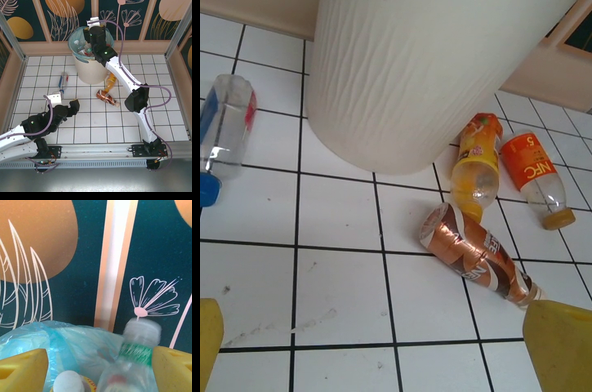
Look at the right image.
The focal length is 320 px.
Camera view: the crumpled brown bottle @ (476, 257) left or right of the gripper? Right, as far as I can tell.
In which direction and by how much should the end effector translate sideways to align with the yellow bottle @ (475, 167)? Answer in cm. 14.1 centimetres right or so.
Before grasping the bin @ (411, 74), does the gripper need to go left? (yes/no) no
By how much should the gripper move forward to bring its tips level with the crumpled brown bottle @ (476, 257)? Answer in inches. Approximately 8.5 inches.
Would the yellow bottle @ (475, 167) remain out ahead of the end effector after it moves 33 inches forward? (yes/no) no
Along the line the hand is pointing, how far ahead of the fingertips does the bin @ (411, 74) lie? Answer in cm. About 25.5 centimetres.
